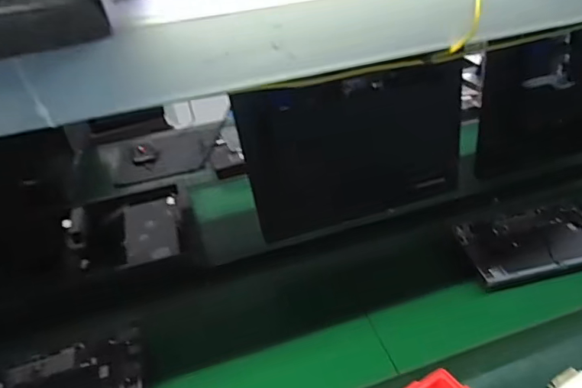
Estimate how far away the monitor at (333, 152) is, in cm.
74.8
